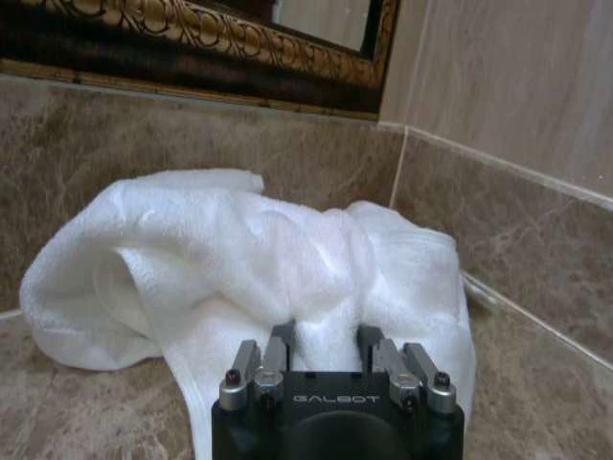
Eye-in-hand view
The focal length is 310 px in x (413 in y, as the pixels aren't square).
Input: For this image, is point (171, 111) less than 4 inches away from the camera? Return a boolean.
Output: False
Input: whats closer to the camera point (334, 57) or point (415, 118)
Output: Point (334, 57)
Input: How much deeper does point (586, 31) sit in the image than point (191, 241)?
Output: 5.7 inches
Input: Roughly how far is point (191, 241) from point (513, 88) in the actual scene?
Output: 15.5 inches
